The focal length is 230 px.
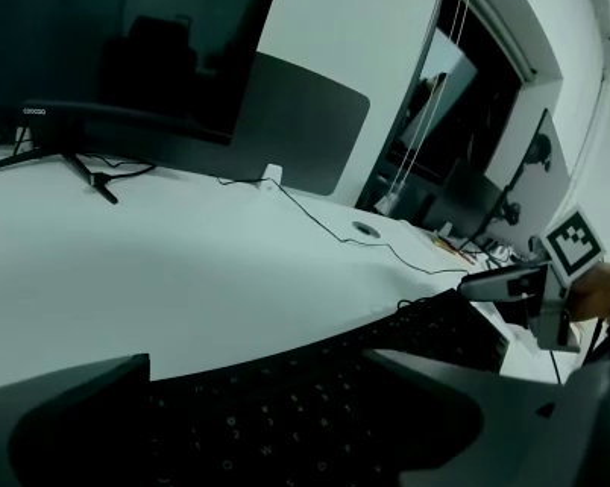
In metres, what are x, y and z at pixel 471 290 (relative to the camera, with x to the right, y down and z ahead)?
(0.218, 0.060, 0.275)

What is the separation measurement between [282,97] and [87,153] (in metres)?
0.414

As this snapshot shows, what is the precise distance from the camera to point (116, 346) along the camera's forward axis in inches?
4.68

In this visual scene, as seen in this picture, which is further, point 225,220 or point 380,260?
point 380,260

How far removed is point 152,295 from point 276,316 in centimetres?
11.5

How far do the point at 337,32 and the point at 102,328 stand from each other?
2.639ft

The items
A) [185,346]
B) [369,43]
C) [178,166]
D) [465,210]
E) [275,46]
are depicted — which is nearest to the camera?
[185,346]

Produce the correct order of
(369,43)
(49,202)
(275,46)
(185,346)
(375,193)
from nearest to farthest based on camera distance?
(185,346) → (49,202) → (275,46) → (369,43) → (375,193)

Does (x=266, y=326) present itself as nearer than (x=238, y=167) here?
Yes

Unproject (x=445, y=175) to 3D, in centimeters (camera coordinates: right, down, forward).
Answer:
(79.3, -37.1, 119.9)

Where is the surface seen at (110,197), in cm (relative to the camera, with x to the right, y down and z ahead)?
(-26.2, -6.3, 24.0)

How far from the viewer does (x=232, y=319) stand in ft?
0.612

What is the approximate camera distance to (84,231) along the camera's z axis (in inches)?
7.17

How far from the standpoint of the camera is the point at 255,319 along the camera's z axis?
19.8 cm

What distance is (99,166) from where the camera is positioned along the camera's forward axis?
1.012ft

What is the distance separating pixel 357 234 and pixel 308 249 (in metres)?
0.168

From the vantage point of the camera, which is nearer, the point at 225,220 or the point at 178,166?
the point at 225,220

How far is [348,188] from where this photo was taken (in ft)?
2.714

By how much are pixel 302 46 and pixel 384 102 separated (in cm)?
32.2

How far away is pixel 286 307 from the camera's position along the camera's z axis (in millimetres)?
226

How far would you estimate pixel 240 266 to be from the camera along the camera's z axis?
0.249m

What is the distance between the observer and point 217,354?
0.506 ft

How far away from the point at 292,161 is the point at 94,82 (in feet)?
1.244
